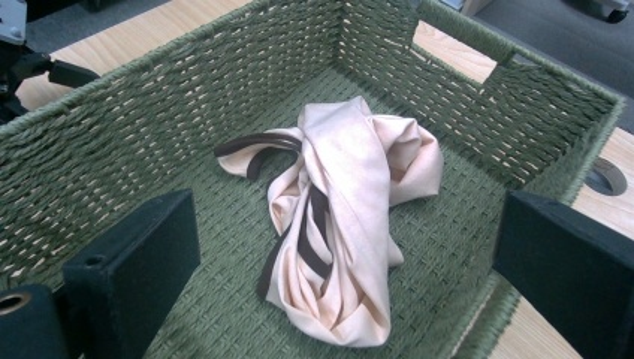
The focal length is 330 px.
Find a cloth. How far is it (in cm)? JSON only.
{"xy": [367, 168], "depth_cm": 23.6}
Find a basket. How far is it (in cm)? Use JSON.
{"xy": [112, 145], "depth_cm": 23.2}
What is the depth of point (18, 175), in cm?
19.7
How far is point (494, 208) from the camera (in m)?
0.301
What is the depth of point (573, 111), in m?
0.247
